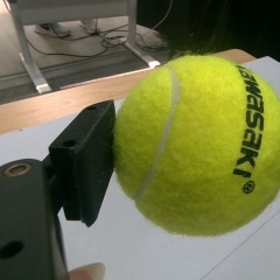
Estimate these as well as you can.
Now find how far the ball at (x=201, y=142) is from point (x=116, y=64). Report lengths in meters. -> That's roughly 1.98 m.
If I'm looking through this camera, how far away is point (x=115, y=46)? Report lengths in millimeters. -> About 2179 mm from the camera.
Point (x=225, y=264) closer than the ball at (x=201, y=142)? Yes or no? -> no
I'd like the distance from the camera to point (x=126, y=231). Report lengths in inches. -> It's roughly 11 in from the lens.
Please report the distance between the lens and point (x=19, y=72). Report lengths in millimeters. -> The depth is 1773 mm.
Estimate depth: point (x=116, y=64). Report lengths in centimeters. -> Close to 195 cm.
